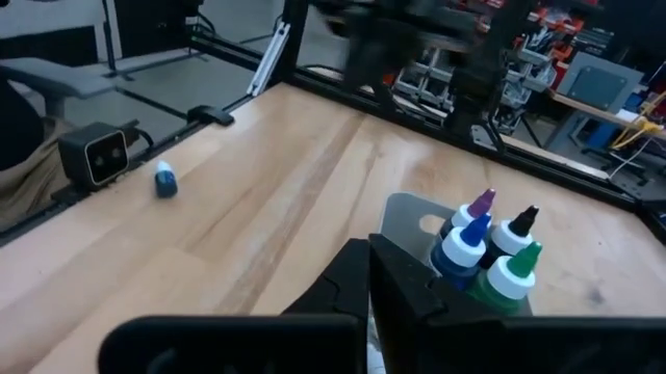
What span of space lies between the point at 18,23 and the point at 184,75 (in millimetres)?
966

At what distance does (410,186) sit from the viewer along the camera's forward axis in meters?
0.476

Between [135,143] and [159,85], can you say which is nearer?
[135,143]

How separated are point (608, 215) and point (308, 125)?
1.766 feet

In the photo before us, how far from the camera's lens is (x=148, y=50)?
2579 mm

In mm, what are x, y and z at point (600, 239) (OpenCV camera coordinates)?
(402, 76, 501)

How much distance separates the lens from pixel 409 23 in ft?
0.986

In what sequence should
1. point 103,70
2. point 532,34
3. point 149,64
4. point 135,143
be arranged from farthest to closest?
point 149,64
point 103,70
point 532,34
point 135,143

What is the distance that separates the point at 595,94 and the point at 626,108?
28.0 cm

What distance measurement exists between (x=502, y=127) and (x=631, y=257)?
1.810 meters

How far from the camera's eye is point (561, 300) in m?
0.364

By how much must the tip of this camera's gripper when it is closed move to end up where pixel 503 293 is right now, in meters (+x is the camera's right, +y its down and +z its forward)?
(0.103, 0.052, 0.115)

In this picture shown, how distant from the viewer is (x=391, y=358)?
0.078m

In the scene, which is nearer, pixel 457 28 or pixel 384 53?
pixel 457 28

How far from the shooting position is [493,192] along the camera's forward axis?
0.257m

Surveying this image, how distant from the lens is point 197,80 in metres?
2.532

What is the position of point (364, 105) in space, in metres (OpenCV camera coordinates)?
(0.059, -0.163, 0.652)

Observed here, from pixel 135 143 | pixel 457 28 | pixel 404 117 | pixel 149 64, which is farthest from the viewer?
pixel 149 64

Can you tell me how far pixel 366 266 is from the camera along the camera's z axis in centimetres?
8.1

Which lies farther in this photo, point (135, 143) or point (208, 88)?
point (208, 88)

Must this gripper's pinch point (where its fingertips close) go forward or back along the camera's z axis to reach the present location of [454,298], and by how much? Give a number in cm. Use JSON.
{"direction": "back", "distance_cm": 4.5}

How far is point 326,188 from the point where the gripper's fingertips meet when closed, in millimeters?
308

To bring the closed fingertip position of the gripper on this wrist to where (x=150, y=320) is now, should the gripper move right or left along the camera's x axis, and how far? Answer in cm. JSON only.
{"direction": "left", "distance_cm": 3.0}

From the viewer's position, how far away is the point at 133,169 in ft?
1.142

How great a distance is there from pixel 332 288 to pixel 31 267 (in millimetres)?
276

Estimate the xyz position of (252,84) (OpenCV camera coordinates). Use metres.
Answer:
(-0.144, -0.184, 0.588)

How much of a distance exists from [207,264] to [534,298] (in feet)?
1.089
